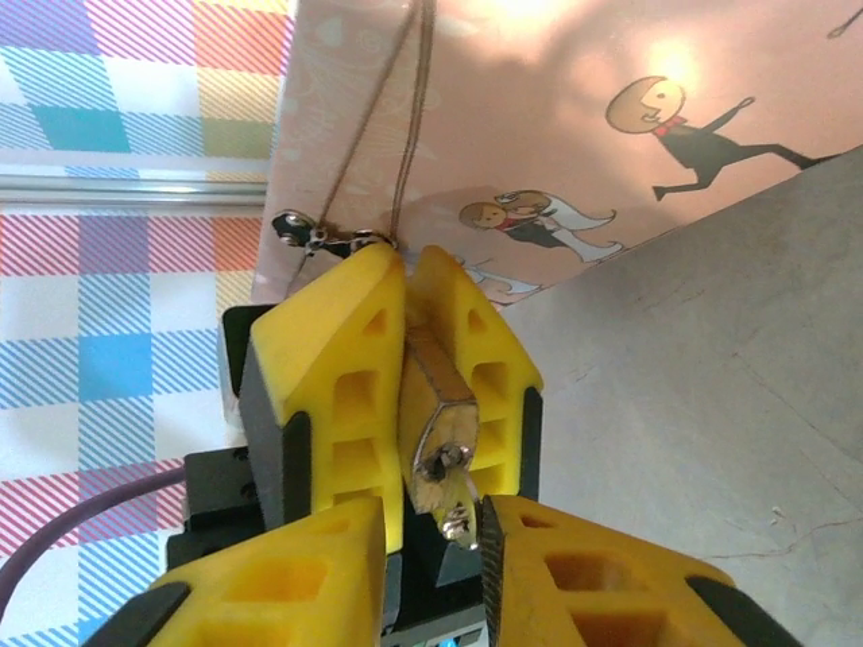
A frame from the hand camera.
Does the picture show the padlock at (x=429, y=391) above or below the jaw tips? above
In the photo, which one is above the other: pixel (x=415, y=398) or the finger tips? pixel (x=415, y=398)
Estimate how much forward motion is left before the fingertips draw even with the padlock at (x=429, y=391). 1.6 centimeters
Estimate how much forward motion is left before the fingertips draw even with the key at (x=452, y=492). 1.4 centimeters
